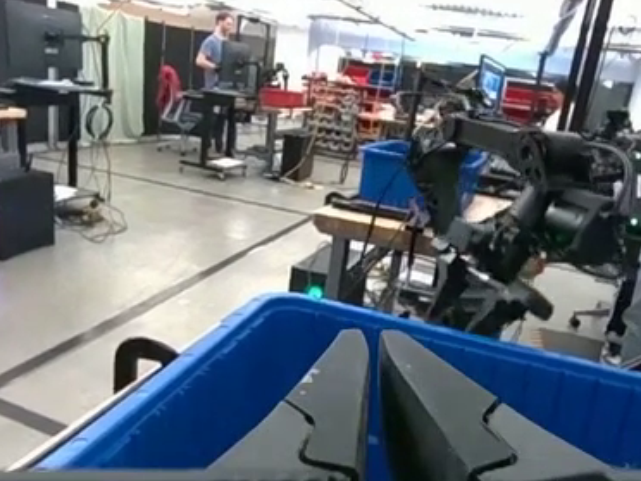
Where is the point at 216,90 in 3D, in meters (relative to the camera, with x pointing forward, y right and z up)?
(6.063, -1.113, 1.601)

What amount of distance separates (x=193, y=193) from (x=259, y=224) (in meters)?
1.031

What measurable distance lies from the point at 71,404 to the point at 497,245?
6.669ft

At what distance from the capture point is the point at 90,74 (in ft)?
15.944

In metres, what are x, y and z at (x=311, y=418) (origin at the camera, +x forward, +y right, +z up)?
(0.069, -0.001, -0.022)

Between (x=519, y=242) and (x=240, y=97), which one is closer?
(x=519, y=242)

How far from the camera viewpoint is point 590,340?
318.2 cm

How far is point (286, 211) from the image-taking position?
532.1cm

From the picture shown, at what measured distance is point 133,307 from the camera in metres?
3.076

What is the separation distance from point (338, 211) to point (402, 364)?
76.05 inches

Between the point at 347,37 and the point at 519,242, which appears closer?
the point at 519,242

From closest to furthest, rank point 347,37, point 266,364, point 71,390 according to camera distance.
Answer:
point 266,364 < point 71,390 < point 347,37

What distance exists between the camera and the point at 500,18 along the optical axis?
521.1 cm

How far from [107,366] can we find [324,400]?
2670 millimetres

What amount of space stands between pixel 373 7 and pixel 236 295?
353.0 cm

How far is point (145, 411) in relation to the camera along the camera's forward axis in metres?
0.383

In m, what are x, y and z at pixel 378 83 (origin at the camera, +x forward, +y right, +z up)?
(5.787, 0.595, 1.606)

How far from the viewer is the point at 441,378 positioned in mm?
81

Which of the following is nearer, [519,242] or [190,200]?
[519,242]

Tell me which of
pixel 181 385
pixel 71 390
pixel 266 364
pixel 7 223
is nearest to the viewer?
pixel 181 385

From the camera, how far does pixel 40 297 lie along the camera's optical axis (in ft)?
10.049

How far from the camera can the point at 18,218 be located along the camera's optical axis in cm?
352.6

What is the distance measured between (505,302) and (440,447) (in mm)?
657
